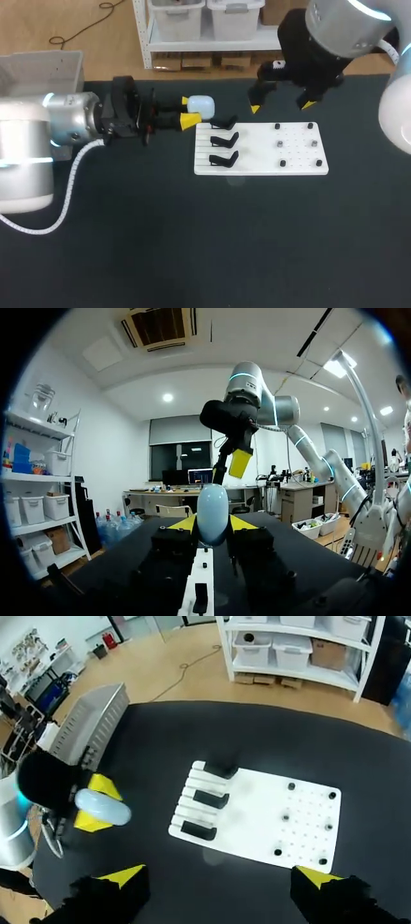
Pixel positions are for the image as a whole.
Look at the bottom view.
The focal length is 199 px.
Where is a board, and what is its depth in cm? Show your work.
Location: (258, 820)
Edges: (247, 859), (265, 773)
Size in pixels = √((265 − 247)² + (859 − 773)²) = 88 px
True size ≈ 15.8 cm
Depth = focal length × true size / size in pixels = 199 × 15.8 / 88 = 35.7 cm
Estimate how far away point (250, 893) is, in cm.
30.2
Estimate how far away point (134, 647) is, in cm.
238.6
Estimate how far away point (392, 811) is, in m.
0.30
